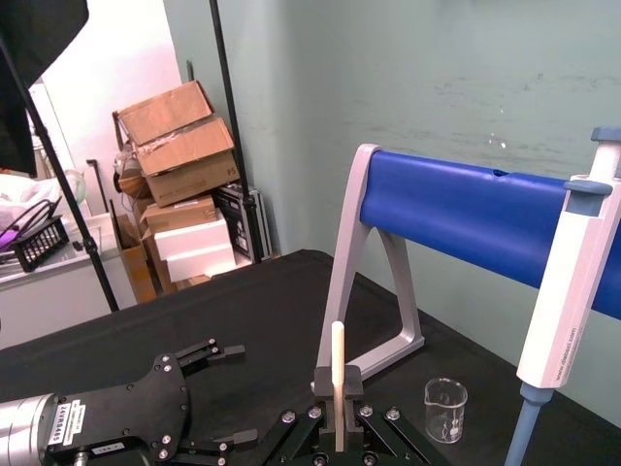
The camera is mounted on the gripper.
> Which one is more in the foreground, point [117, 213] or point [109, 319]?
point [109, 319]
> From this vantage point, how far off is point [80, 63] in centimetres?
213.1 centimeters
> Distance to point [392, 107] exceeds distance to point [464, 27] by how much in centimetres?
20.9 centimeters
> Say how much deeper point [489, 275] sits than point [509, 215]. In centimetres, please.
54.4 centimeters
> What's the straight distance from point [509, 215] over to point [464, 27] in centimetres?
57.6 centimeters
